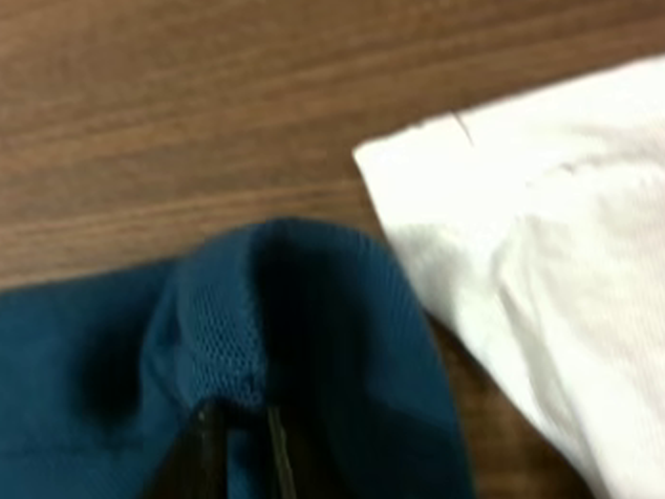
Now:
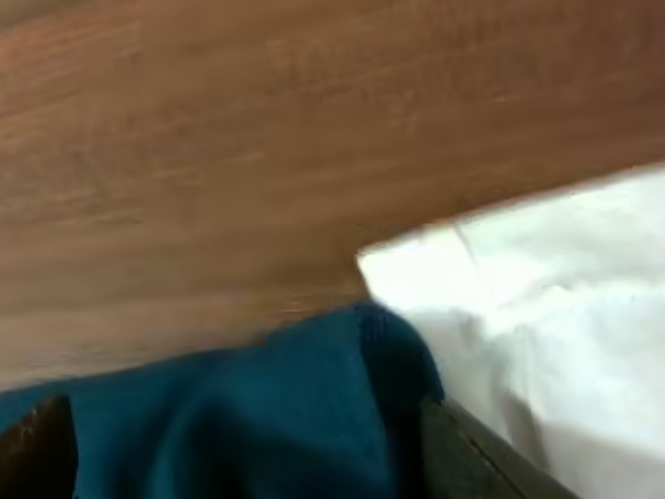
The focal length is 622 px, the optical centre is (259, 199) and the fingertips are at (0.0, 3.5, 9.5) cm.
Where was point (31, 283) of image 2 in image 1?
[20, 191]
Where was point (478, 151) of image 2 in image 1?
[483, 42]
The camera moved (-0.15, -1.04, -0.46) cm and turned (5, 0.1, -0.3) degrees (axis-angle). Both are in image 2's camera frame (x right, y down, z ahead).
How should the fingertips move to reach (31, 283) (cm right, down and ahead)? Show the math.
In image 1: (20, 191)
Lens distortion: small
Without the rotation = (20, 191) rotated by (-5, -0.1, 0.3) degrees = (18, 244)
Disparity in y = 244 - 283 = -39 px
Pixels from centre = 244 - 199 = 45 px
Depth = (focal length × move down - pixels from centre × move ahead) / disparity = (622 × (-1.04) - 45 × (-0.46)) / (-39) = (-646.88 - (-20.7)) / (-39) = -626.18 / (-39) = 16.1 cm
Right of the camera = (x - centre x) × depth / focal length = (31 - 259) × 16.1 / 622 = -5.9 cm
Down from the camera = (y - centre y) × depth / focal length = (283 - 199) × 16.1 / 622 = 2.2 cm
From the fingertips = (right, down, depth) - fingertips = (-5.9, 2.2, 16.1) - (0.0, 3.5, 9.5) = (-5.9, -1.3, 6.6) cm
Is that point where the fingertips would close? no
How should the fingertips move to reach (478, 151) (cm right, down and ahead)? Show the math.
In image 1: (483, 42)
Lens distortion: small
Without the rotation = (483, 42) rotated by (-5, -0.1, 0.3) degrees = (478, 100)
Disparity in y = 100 - 151 = -51 px
Pixels from centre = 100 - 199 = -99 px
Depth = (focal length × move down - pixels from centre × move ahead) / disparity = (622 × (-1.04) - (-99) × (-0.46)) / (-51) = (-646.88 - 45.54) / (-51) = -692.42 / (-51) = 13.6 cm
Right of the camera = (x - centre x) × depth / focal length = (478 - 259) × 13.6 / 622 = 4.8 cm
Down from the camera = (y - centre y) × depth / focal length = (151 - 199) × 13.6 / 622 = -1.0 cm
From the fingertips = (right, down, depth) - fingertips = (4.8, -1.0, 13.6) - (0.0, 3.5, 9.5) = (4.8, -4.5, 4.1) cm
Is that point where the fingertips would close? no
